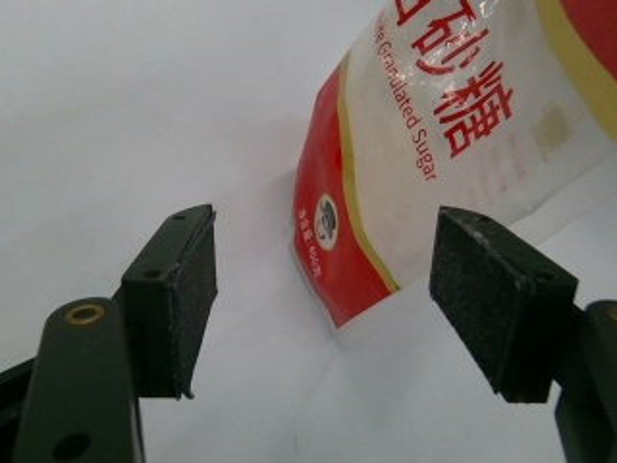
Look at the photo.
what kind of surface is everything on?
it's a plain, whitish surface.
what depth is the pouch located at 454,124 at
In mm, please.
around 123 millimeters
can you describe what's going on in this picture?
a black two-fingered gripper is open in front of a plastic bag of granulated sugar. the bag is red, white and yellow with chinese and english text, and it runs out of view at the top right. the area around it is plain and pale.
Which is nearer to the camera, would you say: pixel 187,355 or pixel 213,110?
pixel 187,355
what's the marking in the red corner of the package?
a small white oval logo with white text beside it
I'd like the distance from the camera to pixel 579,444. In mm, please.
around 65 millimeters
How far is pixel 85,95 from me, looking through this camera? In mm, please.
around 195 millimeters
